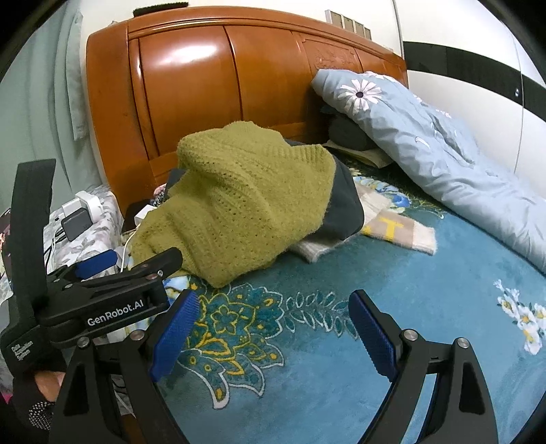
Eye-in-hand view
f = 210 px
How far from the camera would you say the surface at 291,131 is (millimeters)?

~672 mm

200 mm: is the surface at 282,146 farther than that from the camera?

yes

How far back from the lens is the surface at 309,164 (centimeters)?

~30.0 cm

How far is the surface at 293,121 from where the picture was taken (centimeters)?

~65.2 cm

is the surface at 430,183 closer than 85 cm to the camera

yes

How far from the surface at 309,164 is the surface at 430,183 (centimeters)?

~36.2 cm

